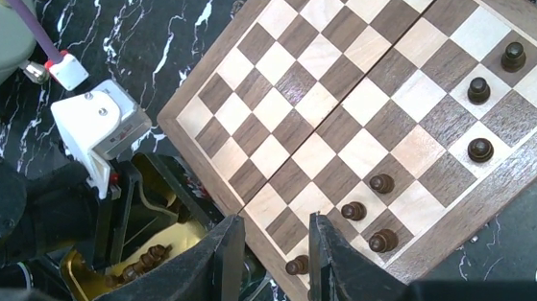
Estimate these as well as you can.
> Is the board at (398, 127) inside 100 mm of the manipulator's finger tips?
Nope.
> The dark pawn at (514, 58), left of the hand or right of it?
Right.
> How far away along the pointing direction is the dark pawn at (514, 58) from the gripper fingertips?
151 mm.
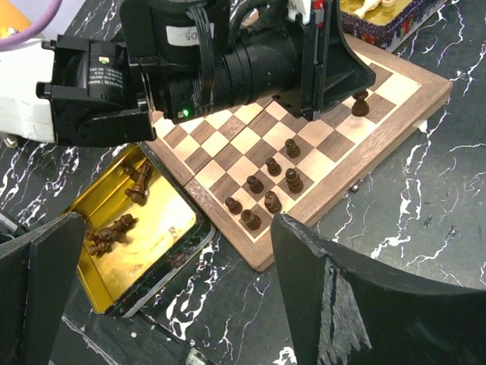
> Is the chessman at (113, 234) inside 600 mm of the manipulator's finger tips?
Yep.
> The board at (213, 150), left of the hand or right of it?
Right.
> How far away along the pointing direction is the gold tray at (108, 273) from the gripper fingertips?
122 mm.
